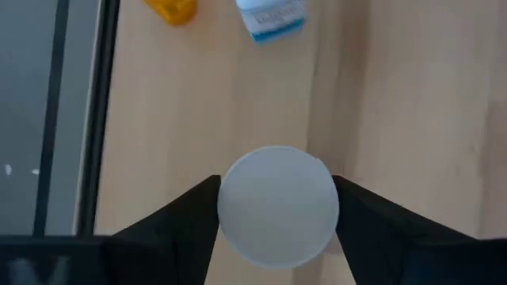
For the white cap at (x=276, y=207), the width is 0.042 m.
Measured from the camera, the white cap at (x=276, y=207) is 0.088 m away.
